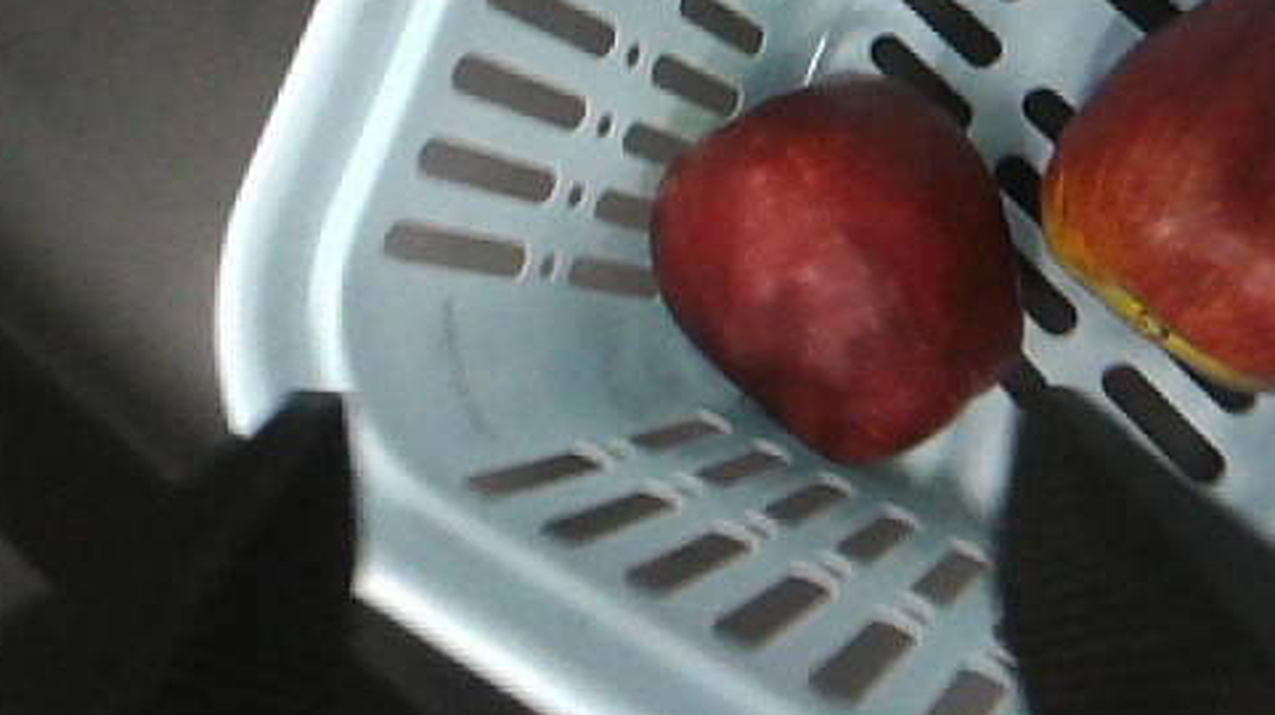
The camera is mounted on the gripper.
Q: open gripper how much for the dark red apple at [831, 242]?
A: 6.9 cm
Q: Estimate the camera's range to the dark red apple at [831, 242].
A: 25.7 cm
